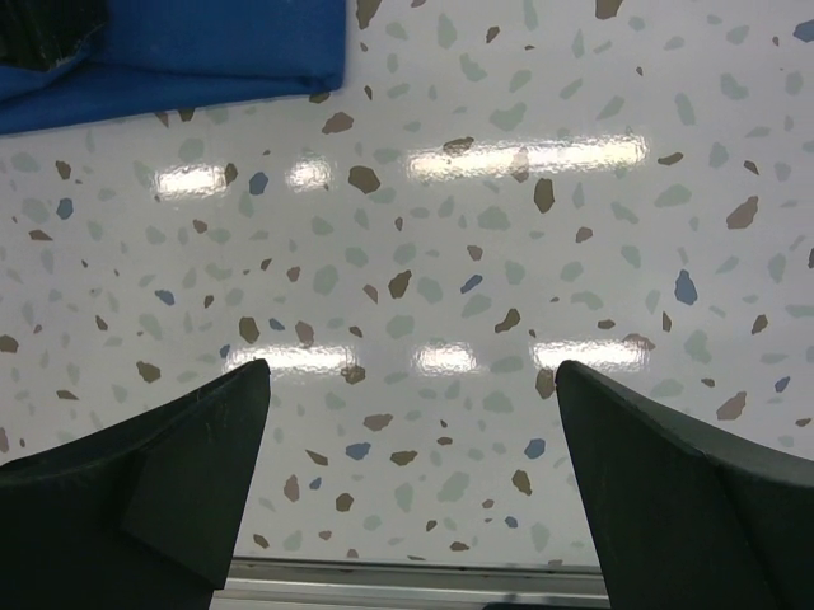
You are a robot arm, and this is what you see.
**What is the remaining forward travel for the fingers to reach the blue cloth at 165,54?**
About 226 mm, forward only.

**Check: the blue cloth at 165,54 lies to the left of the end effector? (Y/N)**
Y

